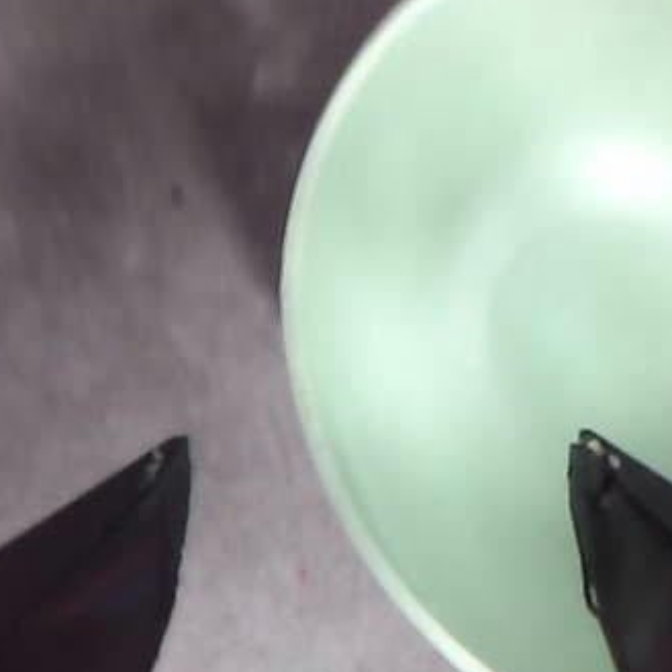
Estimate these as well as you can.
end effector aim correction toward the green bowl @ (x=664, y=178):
7.7 cm to the right / 0.8 cm up
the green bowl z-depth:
25.3 cm
